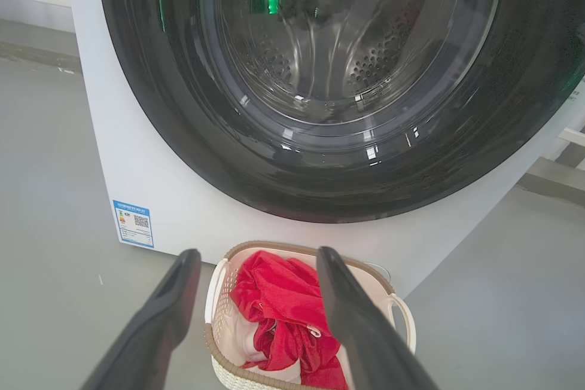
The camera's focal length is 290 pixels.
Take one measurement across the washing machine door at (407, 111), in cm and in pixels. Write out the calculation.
Actual span: about 43.9 cm
Opposite edges: (144, 111), (555, 111)
Apparent span = 555 - 144 = 411 px
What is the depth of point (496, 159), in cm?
30.9
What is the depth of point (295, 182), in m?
0.383
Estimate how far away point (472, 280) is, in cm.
71.1
